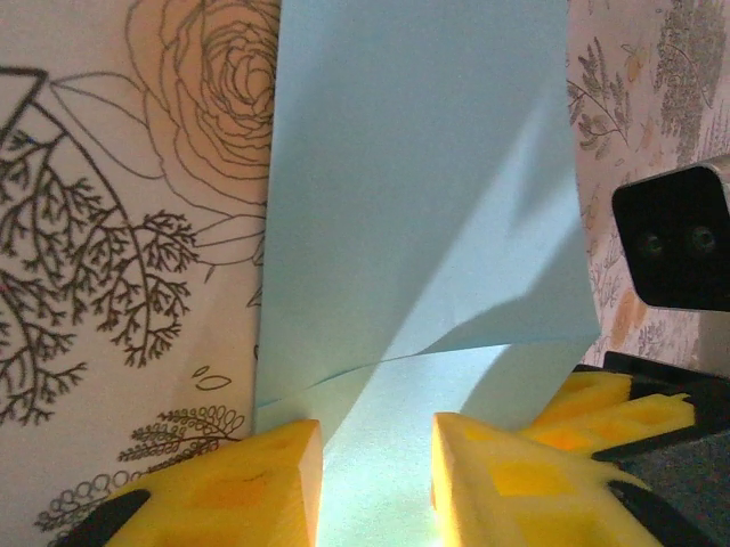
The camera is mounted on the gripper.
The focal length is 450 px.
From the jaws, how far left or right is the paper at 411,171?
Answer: 7 millimeters to the right.
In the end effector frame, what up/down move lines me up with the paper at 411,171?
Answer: 51 millimeters up.
